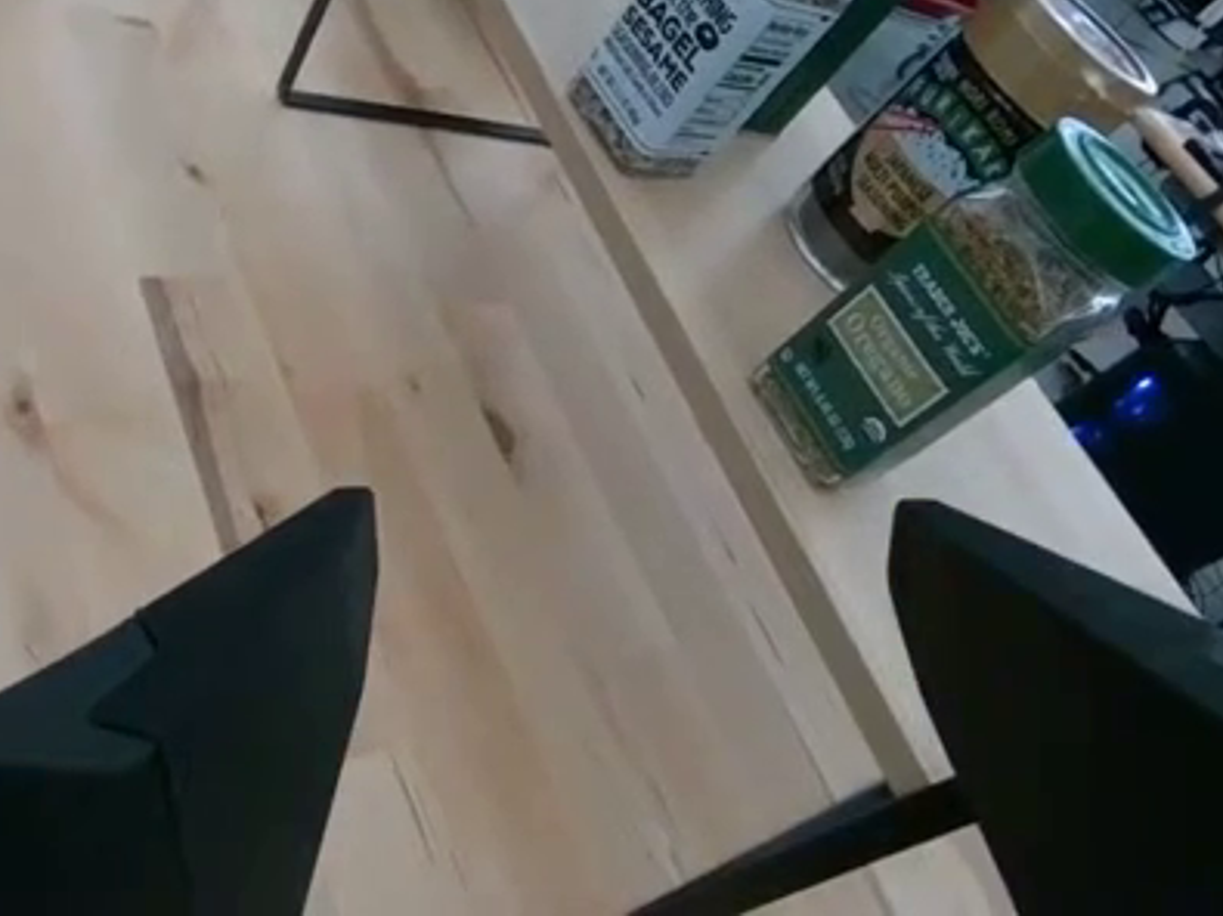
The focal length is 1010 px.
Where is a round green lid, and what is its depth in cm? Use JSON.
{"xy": [1103, 202], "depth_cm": 22.2}
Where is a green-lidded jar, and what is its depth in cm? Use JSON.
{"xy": [1026, 261], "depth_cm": 23.5}
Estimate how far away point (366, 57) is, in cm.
55.5
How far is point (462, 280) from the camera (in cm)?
48.9
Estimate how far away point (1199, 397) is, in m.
2.18
